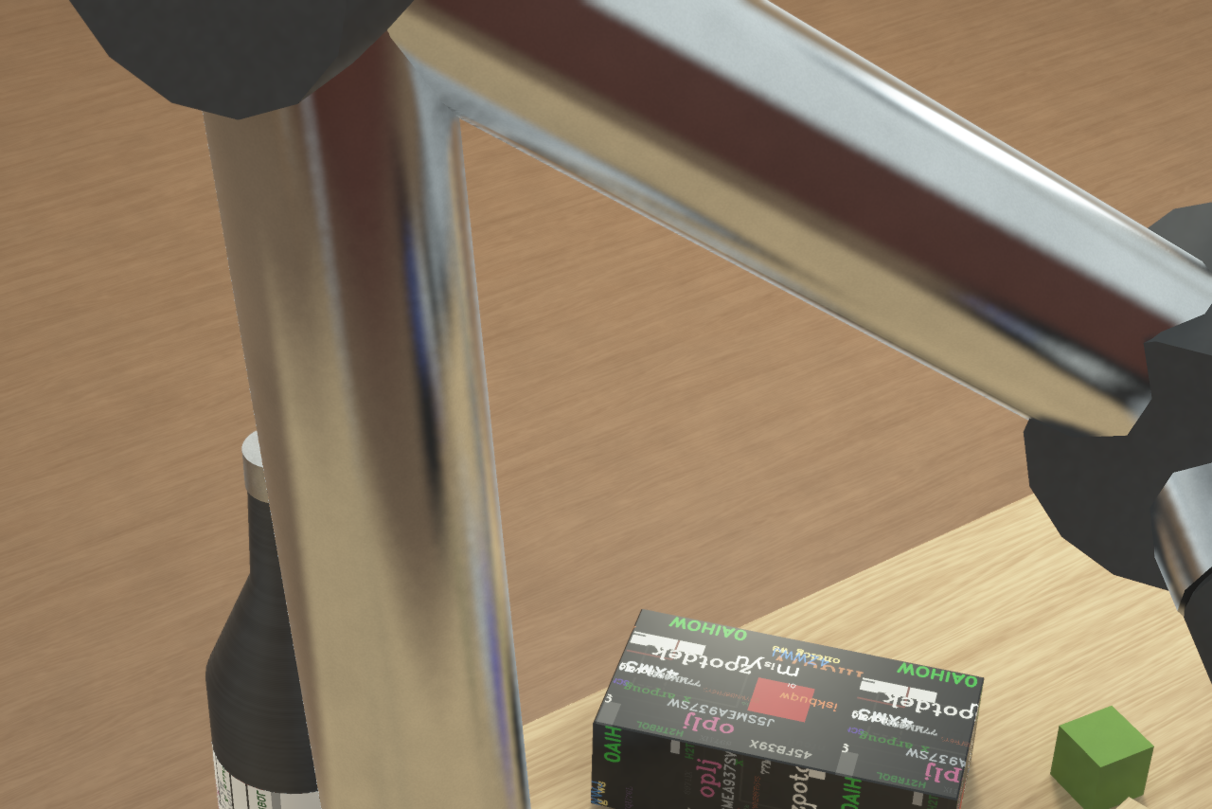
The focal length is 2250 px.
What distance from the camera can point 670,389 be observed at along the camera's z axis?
254.1 cm

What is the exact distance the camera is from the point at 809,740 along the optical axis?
110.5 cm

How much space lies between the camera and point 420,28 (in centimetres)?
60.0

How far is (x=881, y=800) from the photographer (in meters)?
1.088

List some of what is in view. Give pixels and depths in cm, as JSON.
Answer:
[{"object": "block", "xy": [1101, 759], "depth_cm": 113.2}]

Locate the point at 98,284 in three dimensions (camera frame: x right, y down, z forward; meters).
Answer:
(-0.610, -0.144, 2.697)

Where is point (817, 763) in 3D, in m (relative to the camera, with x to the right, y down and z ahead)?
(0.103, 0.174, 1.092)

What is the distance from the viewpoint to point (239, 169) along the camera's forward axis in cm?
62.2

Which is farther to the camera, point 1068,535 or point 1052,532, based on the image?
point 1052,532

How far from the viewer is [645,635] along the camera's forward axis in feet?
3.831

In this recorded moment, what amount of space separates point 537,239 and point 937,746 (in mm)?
1763

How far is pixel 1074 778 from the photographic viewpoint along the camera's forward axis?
115.1 centimetres

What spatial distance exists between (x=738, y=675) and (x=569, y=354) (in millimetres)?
1469

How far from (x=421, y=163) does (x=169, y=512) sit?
5.780ft

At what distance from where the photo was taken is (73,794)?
6.543 ft

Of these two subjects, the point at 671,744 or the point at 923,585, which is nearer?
the point at 671,744

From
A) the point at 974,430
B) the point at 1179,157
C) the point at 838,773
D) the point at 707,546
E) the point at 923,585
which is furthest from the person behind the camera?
the point at 1179,157

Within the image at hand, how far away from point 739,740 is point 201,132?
6.825 ft
